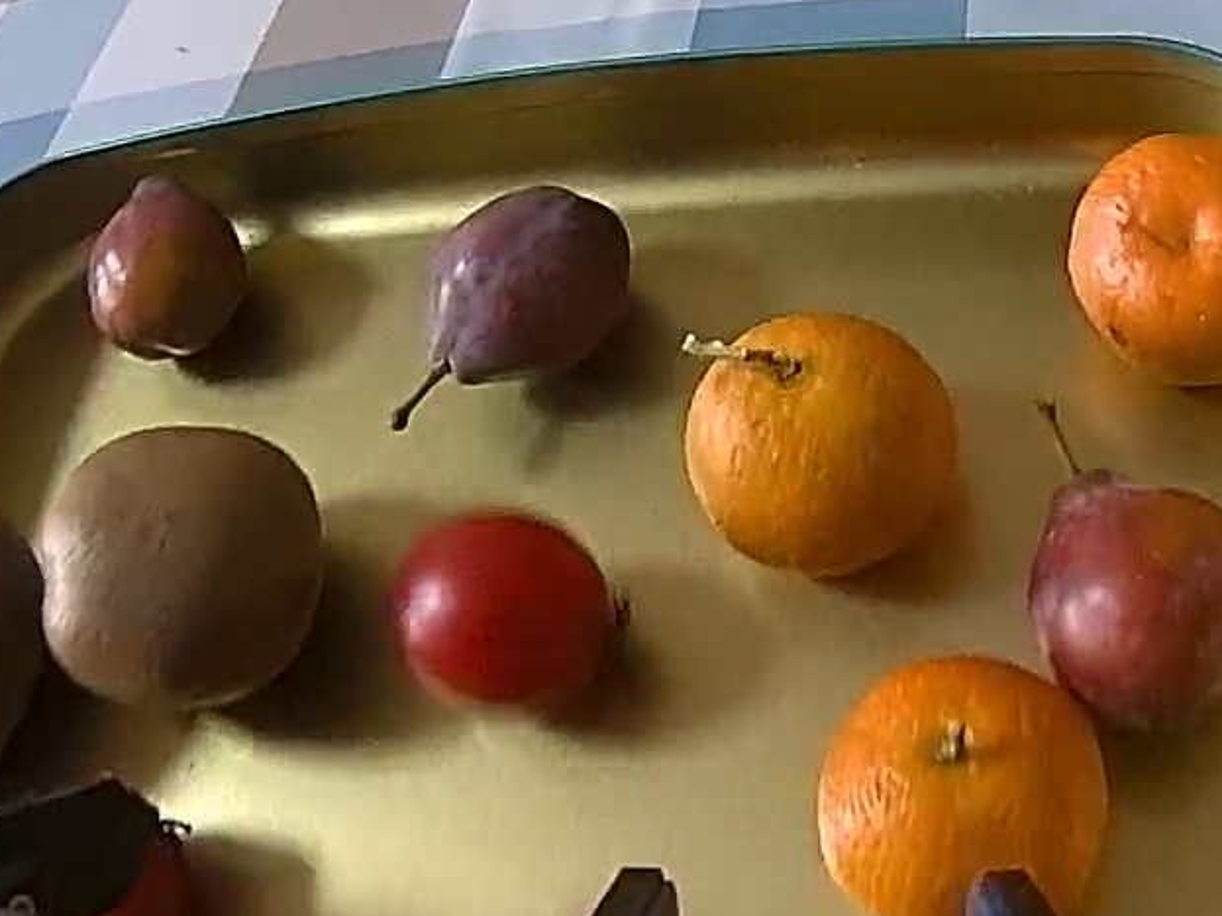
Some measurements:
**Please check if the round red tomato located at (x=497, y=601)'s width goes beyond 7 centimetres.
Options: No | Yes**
No

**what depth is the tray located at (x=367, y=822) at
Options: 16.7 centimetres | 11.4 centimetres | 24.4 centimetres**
24.4 centimetres

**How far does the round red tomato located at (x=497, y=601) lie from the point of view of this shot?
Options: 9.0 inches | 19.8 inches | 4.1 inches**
9.0 inches

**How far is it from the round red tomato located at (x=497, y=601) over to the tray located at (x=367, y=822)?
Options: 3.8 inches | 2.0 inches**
2.0 inches

